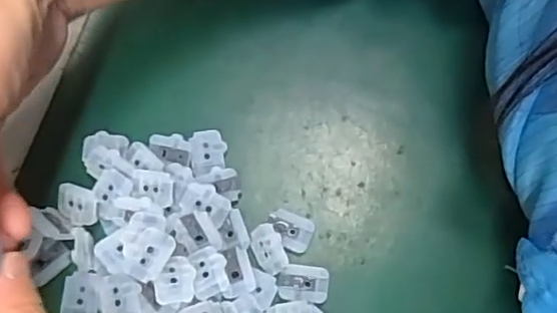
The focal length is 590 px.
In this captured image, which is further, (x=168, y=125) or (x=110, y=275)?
(x=168, y=125)

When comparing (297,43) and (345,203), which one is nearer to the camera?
(345,203)

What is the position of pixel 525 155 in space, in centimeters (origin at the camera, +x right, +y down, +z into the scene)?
(9.7, 0.0, 23.3)

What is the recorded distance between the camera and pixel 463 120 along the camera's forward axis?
0.294 metres

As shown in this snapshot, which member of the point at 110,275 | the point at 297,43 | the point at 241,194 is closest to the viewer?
the point at 110,275

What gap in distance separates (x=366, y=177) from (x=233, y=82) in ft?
0.262

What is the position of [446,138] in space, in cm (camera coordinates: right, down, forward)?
(8.2, -0.9, 29.0)

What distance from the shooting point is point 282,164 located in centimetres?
28.1

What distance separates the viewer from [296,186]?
0.911ft

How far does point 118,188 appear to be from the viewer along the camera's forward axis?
0.265 m

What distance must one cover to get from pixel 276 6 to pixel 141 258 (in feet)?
0.481

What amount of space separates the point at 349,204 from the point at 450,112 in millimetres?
71

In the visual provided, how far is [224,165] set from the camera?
27.7cm

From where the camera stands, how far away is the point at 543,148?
222 millimetres

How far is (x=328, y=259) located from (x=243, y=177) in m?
0.054

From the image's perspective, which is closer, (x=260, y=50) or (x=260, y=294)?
(x=260, y=294)

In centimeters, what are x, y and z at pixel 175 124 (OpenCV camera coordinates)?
(-4.9, -1.5, 28.4)

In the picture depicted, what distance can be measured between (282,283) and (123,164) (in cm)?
9.0

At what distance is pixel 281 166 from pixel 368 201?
4.4 cm

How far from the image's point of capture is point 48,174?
0.284 m

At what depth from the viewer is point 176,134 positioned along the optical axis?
27.8cm

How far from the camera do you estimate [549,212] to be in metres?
0.220

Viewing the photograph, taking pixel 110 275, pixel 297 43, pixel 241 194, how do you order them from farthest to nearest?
1. pixel 297 43
2. pixel 241 194
3. pixel 110 275
